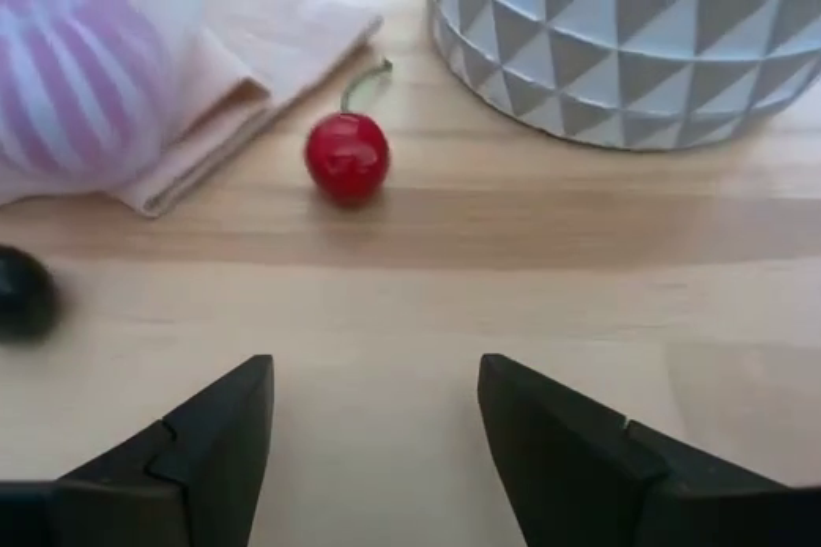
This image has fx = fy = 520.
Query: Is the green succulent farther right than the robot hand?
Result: yes
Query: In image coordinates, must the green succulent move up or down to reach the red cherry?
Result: down
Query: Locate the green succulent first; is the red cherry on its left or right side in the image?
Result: left
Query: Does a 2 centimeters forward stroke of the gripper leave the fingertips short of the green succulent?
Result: yes
